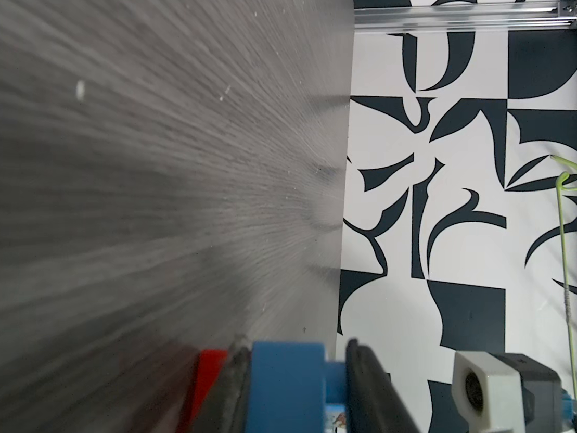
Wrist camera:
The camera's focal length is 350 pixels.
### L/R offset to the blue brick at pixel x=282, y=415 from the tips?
0.003 m left

